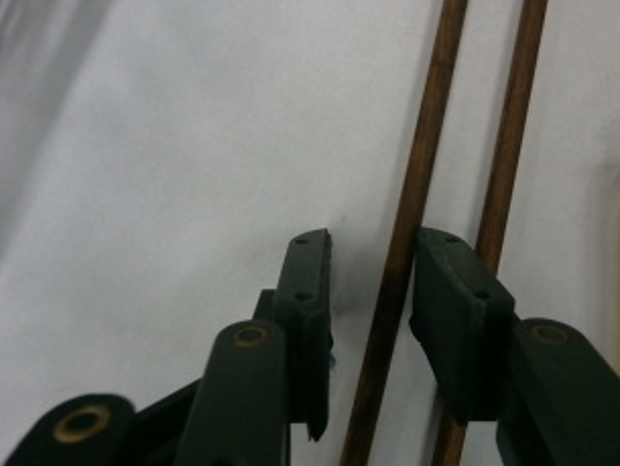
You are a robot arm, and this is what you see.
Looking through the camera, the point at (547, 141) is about 10.6 centimetres away.
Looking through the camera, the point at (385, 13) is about 10.8 centimetres away.
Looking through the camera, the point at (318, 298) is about 7.1 centimetres away.
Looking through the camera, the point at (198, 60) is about 11.2 centimetres away.
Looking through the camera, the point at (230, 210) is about 11.3 centimetres away.
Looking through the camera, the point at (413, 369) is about 11.1 centimetres away.
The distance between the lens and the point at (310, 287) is 7.4 centimetres.
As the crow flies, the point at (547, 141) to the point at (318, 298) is 7.5 centimetres.
